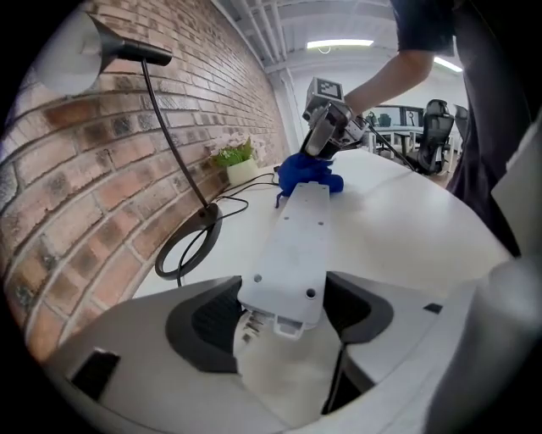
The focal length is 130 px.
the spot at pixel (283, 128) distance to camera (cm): 264.7
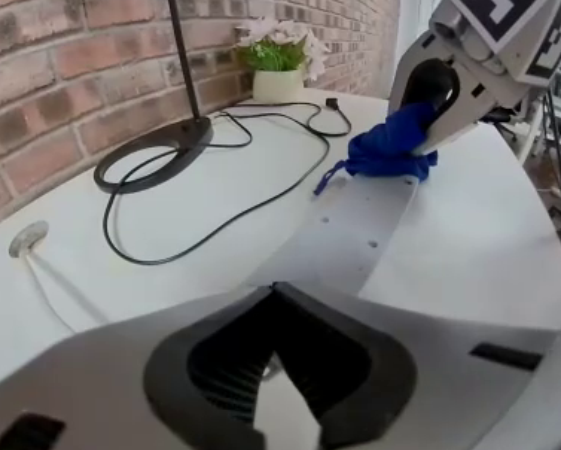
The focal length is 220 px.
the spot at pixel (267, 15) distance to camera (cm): 41.9
